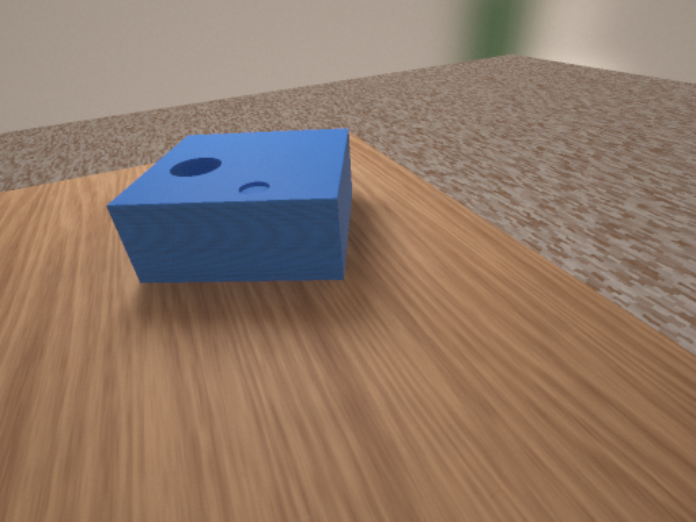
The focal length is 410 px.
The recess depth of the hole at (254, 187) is 4 millimeters.
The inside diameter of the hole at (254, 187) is 23 millimeters.
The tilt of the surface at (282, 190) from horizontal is 0 deg.
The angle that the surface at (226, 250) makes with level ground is 90 deg.
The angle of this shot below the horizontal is 35 deg.
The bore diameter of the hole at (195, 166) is 42 millimeters.
